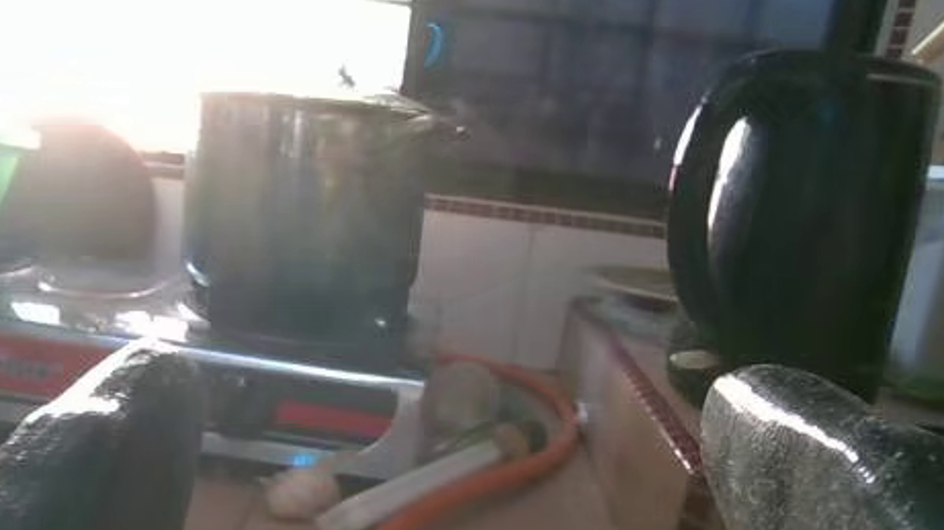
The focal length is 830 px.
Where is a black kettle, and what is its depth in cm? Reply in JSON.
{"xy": [803, 150], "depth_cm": 54.4}
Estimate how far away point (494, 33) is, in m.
1.08
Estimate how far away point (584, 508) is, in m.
0.65
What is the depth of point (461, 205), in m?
0.98
